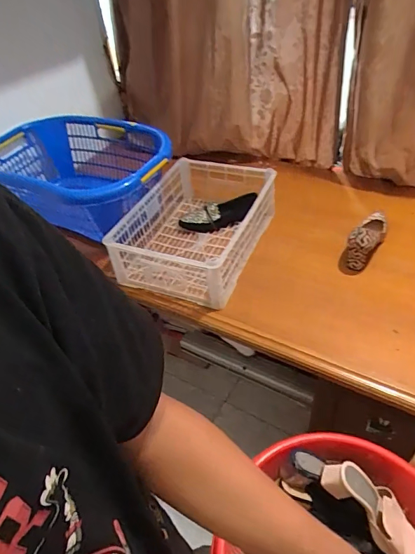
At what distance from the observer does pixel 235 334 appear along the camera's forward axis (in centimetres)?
93.7

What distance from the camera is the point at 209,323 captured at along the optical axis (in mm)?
963

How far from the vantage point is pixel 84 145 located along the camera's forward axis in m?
1.40

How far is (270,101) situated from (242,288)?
2.055 feet

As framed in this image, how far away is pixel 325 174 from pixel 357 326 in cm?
67.0

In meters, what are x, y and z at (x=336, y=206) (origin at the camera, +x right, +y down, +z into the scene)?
(0.383, -0.210, 1.195)

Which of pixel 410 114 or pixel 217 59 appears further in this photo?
pixel 217 59

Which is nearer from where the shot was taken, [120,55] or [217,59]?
[217,59]

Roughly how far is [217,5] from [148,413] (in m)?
1.23

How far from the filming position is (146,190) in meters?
1.07

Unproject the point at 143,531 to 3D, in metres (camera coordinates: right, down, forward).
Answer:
(-0.070, 0.277, 0.437)

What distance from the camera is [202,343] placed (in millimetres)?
1669

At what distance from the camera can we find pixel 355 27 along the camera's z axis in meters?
1.04

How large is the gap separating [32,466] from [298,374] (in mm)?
1390

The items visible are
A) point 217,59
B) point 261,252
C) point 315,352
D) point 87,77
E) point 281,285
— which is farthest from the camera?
point 87,77

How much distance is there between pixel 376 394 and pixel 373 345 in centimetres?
11.3

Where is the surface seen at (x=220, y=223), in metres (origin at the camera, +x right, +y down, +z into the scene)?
(0.039, -0.160, 1.198)

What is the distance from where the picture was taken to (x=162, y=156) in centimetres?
113.6

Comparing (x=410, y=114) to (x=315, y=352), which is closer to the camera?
(x=315, y=352)

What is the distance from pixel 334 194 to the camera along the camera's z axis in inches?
49.23

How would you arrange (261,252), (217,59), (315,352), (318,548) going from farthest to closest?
1. (217,59)
2. (261,252)
3. (315,352)
4. (318,548)

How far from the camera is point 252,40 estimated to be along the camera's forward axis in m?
1.21

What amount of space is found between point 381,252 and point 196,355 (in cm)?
90.3
